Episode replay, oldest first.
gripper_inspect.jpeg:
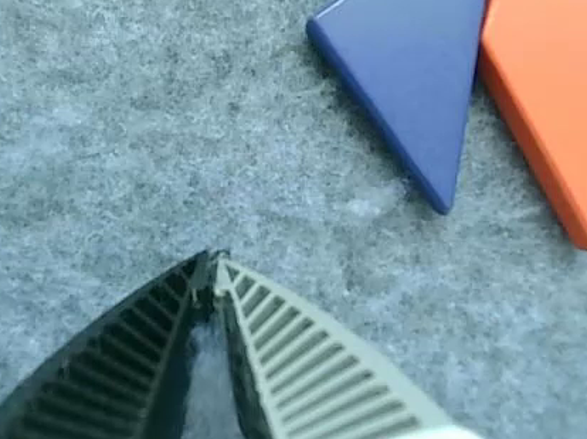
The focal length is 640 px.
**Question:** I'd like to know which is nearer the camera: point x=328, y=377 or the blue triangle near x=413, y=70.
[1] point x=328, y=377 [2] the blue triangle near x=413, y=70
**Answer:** [1] point x=328, y=377

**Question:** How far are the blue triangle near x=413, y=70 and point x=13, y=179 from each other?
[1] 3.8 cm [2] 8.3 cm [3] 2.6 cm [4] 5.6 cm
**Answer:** [2] 8.3 cm

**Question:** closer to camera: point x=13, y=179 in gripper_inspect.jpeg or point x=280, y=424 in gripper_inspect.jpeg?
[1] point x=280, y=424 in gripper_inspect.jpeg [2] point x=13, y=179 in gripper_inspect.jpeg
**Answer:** [1] point x=280, y=424 in gripper_inspect.jpeg

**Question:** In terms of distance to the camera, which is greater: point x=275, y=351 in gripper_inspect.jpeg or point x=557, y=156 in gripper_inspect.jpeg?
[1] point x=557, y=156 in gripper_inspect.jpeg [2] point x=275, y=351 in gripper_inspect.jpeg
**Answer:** [1] point x=557, y=156 in gripper_inspect.jpeg

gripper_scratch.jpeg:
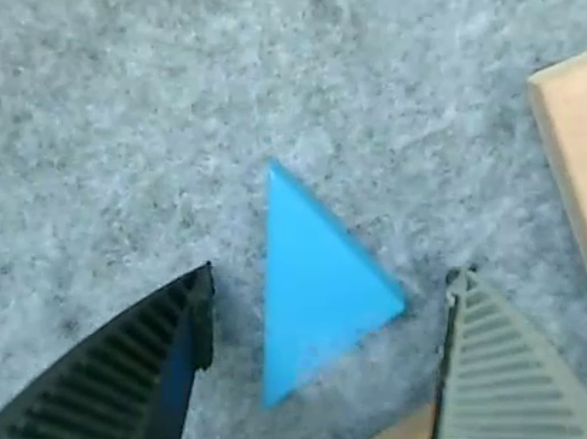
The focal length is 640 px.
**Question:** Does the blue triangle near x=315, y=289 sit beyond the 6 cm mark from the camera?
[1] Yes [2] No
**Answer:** [1] Yes

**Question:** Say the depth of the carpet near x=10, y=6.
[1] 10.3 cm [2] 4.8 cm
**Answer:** [1] 10.3 cm

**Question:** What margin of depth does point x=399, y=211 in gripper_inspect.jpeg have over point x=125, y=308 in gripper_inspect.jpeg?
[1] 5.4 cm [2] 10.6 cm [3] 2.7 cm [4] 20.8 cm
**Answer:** [3] 2.7 cm

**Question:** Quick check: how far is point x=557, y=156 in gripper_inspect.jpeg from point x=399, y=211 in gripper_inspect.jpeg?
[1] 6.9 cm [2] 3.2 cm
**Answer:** [2] 3.2 cm

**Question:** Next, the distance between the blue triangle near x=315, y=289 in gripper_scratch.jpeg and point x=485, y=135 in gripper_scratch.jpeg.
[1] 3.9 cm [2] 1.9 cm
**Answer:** [1] 3.9 cm

